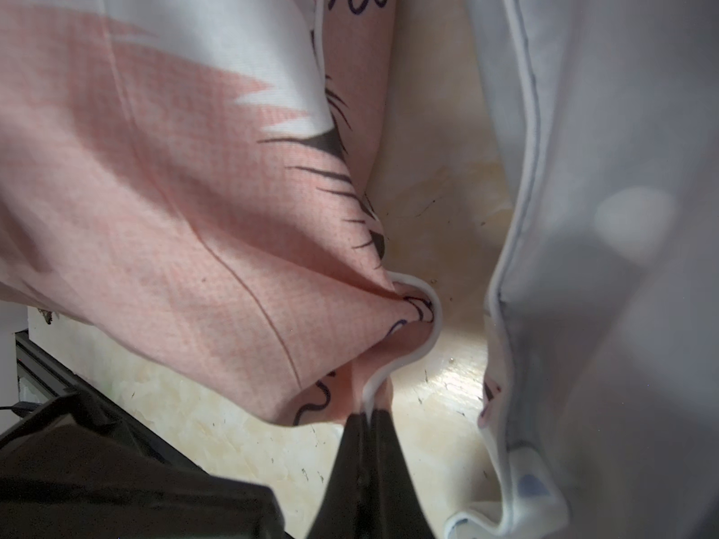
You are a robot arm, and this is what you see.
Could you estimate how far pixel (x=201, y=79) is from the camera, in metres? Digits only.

0.074

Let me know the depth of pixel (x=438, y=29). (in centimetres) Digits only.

14.6

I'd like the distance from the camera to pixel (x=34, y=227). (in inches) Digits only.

3.2

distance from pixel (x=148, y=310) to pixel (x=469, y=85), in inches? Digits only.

6.1

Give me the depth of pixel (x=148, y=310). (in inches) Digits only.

3.4

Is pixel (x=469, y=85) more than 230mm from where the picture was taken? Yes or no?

No

